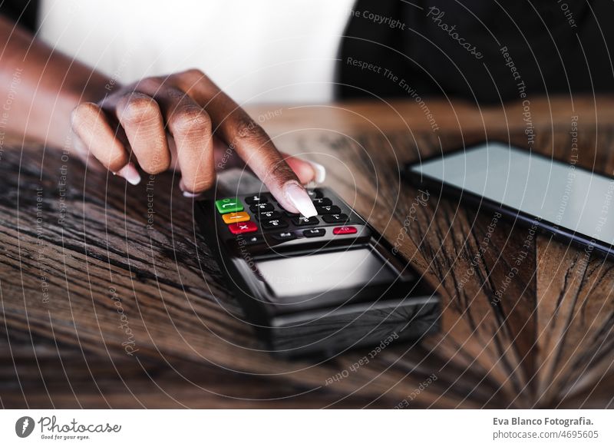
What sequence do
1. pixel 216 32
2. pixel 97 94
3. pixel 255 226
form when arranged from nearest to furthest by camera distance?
pixel 255 226, pixel 97 94, pixel 216 32

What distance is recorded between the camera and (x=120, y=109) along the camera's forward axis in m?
0.27

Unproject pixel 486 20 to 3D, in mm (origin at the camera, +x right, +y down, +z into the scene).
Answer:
(116, -131, 354)

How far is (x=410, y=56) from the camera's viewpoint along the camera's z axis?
1.20 feet

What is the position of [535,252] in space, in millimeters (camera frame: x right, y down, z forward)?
(98, 12, 234)

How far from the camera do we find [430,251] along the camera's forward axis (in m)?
0.24

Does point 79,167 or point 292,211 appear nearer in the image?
point 292,211

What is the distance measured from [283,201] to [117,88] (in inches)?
4.1

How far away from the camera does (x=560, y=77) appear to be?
1.38 feet

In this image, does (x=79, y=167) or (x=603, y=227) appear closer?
(x=603, y=227)

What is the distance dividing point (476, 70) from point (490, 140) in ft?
0.20

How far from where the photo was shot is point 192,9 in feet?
1.12

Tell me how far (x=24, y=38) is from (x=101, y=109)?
65 millimetres

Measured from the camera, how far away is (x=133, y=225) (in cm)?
25

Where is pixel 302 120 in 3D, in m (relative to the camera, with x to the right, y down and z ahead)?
(0.00, -0.07, 0.36)

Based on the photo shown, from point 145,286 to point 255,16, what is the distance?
22cm

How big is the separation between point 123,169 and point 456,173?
17 cm

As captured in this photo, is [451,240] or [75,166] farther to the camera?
[75,166]

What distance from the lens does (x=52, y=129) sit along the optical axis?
303 millimetres

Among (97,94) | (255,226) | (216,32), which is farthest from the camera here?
(216,32)

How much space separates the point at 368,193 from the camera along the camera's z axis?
28 centimetres

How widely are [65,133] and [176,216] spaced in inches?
3.6

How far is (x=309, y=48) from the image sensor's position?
1.28ft
